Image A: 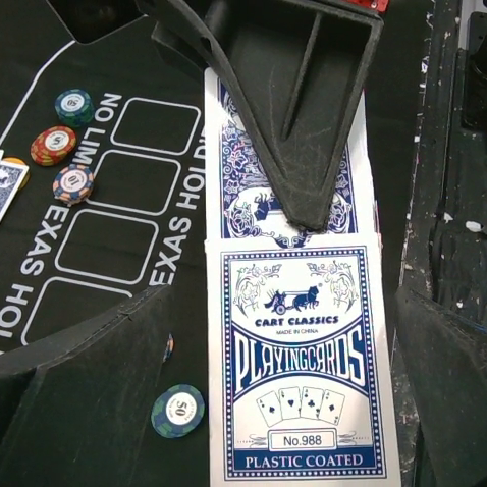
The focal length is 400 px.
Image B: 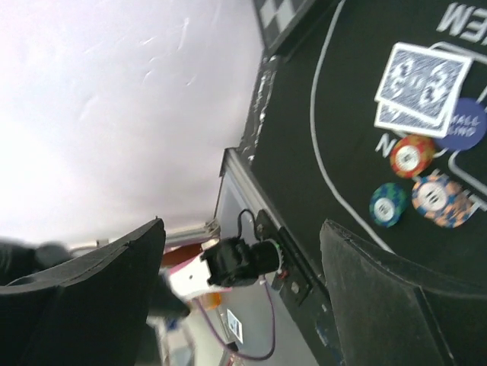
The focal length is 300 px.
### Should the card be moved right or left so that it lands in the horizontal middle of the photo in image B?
left

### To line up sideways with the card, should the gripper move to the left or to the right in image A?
left

